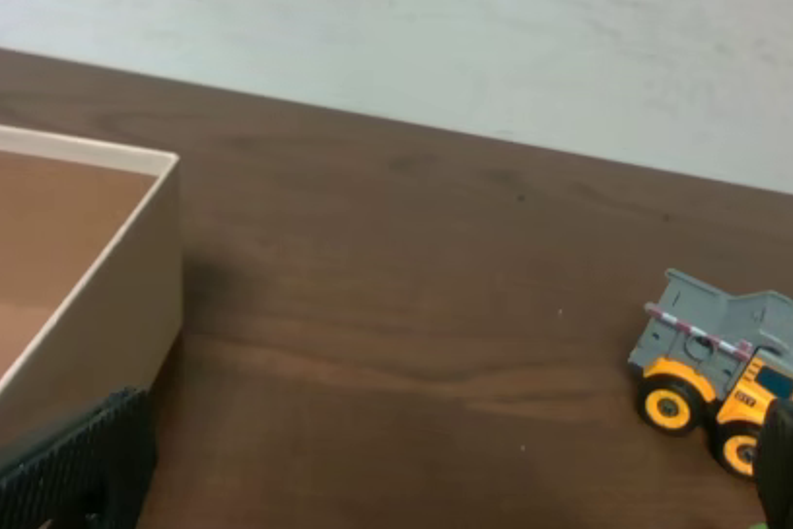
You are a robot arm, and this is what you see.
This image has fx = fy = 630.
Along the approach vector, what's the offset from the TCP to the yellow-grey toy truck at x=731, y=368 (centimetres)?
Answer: 17.9 cm ahead.
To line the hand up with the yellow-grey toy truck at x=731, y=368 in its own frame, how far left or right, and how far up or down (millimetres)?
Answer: Move 140 mm to the right and 126 mm down.
